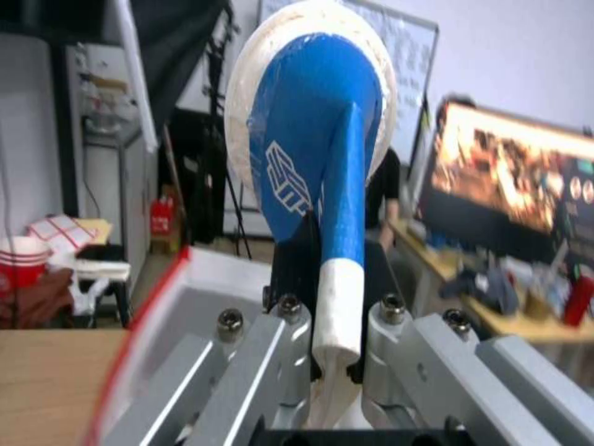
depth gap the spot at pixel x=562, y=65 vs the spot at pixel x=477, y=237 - 165.6 centimetres
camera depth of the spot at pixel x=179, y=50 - 101.9 centimetres
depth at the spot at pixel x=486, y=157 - 109.6 centimetres
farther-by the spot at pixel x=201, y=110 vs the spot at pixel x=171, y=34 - 144.0 centimetres
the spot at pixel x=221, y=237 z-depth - 258.7 centimetres
